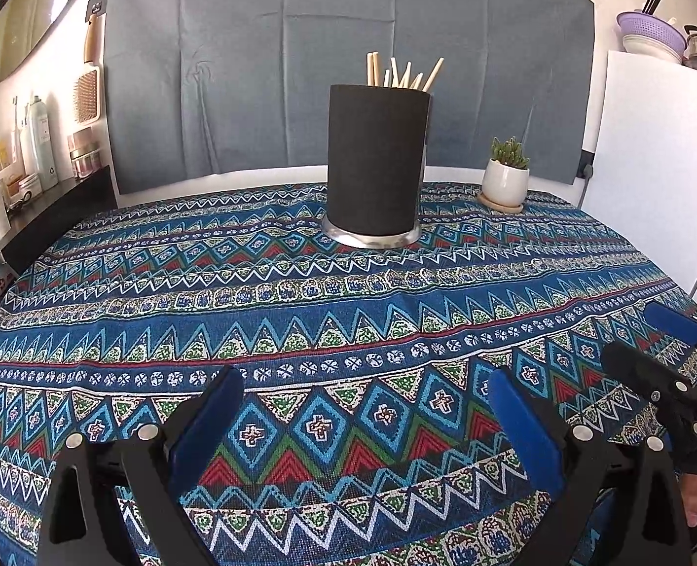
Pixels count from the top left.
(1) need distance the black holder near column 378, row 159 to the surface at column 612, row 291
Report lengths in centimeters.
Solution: 31.6
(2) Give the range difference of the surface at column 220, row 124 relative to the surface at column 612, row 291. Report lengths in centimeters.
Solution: 21.5
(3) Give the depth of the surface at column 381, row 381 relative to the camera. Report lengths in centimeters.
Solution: 17.8
